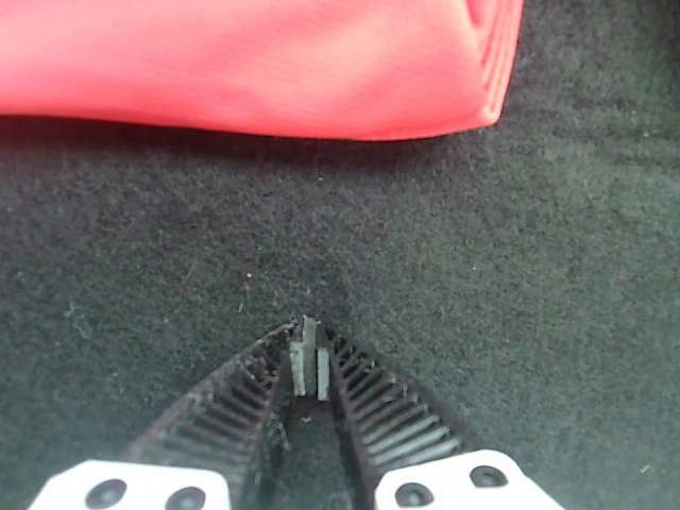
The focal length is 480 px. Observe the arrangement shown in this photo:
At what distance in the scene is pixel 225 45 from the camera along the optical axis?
3.68 inches

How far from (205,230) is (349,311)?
42mm

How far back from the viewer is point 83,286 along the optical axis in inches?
4.81

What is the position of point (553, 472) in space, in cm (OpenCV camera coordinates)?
(5.7, 5.9, 12.7)

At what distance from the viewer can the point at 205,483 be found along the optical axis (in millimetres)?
72

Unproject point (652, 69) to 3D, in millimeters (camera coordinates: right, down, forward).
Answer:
(77, -43, 117)

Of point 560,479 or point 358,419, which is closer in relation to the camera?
point 358,419

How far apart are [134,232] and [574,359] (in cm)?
11.6

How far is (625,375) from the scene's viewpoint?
124 mm

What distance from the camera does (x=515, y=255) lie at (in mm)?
122

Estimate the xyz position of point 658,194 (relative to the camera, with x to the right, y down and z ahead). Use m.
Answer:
(0.080, -0.013, 0.119)

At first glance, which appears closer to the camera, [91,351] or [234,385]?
[234,385]

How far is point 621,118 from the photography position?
0.387 feet

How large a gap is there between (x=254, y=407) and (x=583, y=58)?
11.0 centimetres

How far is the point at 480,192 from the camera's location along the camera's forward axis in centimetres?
12.1

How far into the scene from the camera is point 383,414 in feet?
0.298

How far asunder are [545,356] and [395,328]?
0.039m

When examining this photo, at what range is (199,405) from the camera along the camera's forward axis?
9.1 cm

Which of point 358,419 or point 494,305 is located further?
point 494,305

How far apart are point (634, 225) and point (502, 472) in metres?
0.078

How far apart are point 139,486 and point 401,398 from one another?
48mm
